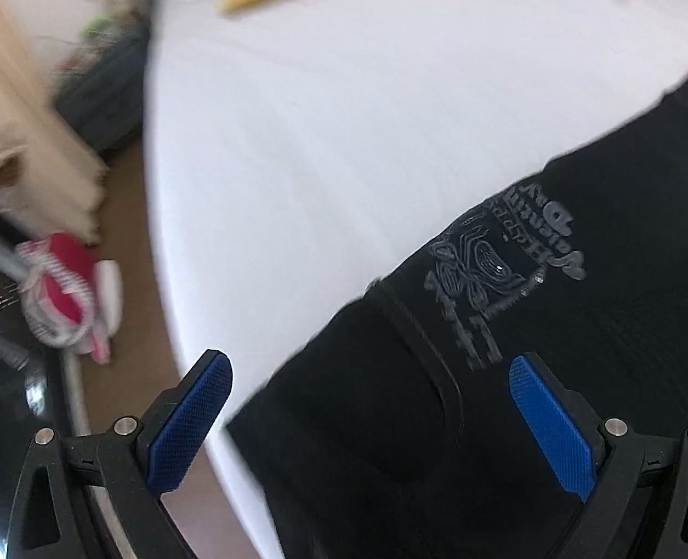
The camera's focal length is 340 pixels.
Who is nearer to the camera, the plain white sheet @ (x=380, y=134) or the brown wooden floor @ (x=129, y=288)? the plain white sheet
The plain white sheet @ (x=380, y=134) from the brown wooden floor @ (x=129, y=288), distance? 44.4 inches
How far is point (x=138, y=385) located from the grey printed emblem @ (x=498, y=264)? 43.2 inches
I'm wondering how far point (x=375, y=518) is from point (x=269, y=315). 5.8 inches
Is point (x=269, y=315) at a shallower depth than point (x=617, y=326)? no
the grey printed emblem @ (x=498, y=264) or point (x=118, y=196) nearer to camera the grey printed emblem @ (x=498, y=264)
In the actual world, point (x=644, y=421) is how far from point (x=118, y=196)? 67.0 inches
